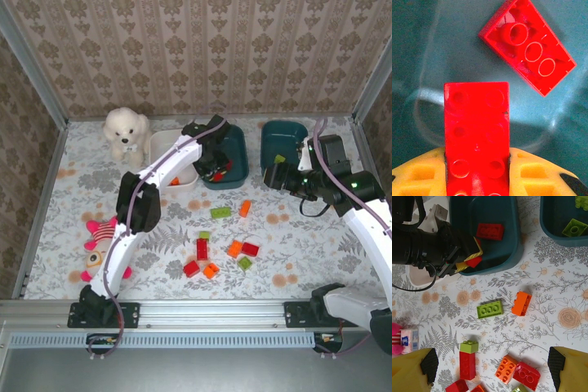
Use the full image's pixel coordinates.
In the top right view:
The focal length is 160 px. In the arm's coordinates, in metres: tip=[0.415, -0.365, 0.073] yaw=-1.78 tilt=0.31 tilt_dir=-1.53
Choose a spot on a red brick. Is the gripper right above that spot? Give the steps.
Red brick: at (477, 130)
Going straight down, the gripper lands at: (477, 156)
Offset right in the picture ≈ -0.003 m
Offset up in the picture ≈ 0.022 m
Picture right, in the arm's axes = (cos(yaw), sin(yaw)) = (cos(-1.78), sin(-1.78)) = (-0.208, -0.978)
Picture up, in the arm's axes = (-sin(yaw), cos(yaw)) = (0.978, -0.208)
Move = offset right × picture right + offset up × picture up = -0.003 × (-0.208, -0.978) + 0.022 × (0.978, -0.208) = (0.022, -0.002) m
New position = tip + move = (0.415, -0.365) + (0.022, -0.002) = (0.437, -0.367) m
Length of the move = √(0.022² + (-0.002)²) = 0.022 m
Lined up (within 0.02 m)? 0.022 ≥ 0.02, so no
